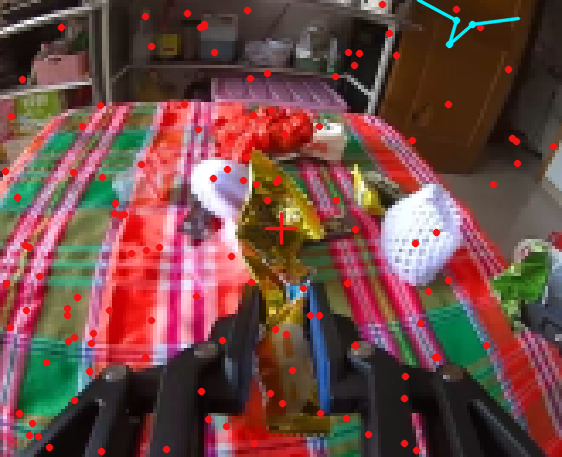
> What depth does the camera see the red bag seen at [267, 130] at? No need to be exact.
12 in
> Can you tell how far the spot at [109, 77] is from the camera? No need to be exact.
32 in
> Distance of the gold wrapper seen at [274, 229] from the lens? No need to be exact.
5 in
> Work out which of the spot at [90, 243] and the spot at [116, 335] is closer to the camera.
the spot at [116, 335]
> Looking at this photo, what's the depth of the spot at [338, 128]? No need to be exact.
14 in
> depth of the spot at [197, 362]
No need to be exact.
3 in
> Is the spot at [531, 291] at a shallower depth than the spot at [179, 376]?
no
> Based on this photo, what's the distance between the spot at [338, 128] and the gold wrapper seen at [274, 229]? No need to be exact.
10 in
